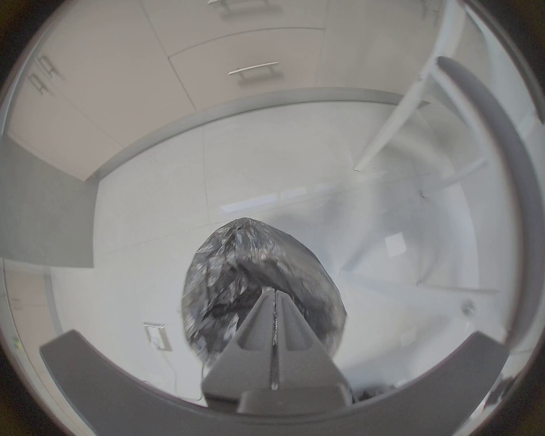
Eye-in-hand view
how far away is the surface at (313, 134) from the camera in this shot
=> 510 mm.
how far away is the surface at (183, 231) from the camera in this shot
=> 451 mm.
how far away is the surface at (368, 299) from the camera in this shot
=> 375 mm.
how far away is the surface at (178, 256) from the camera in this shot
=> 432 mm.
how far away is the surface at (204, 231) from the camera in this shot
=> 447 mm.
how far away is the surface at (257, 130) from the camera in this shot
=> 524 mm.
